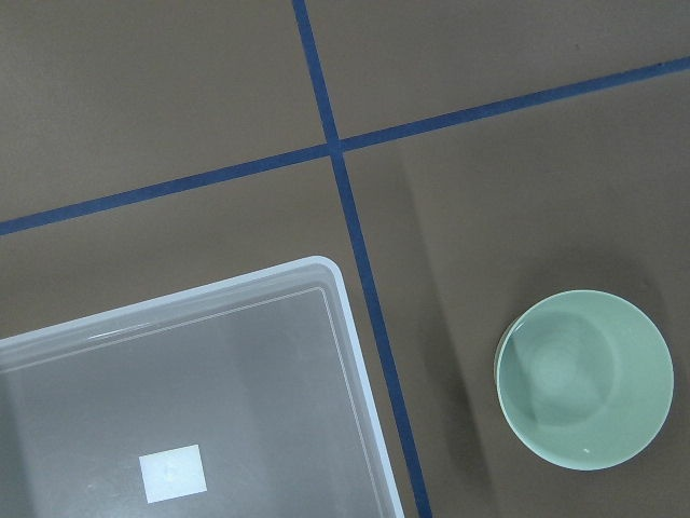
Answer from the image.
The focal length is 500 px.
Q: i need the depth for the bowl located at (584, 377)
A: About 37.6 centimetres.
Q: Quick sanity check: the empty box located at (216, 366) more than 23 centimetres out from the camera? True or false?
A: True.
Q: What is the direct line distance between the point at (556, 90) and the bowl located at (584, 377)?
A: About 22.0 centimetres.
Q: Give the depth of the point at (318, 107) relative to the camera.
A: About 38.6 centimetres.
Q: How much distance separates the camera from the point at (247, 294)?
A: About 35.9 centimetres.
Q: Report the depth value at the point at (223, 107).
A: About 38.5 centimetres.
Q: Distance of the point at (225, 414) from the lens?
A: About 37.1 centimetres.
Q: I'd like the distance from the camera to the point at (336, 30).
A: About 38.9 centimetres.
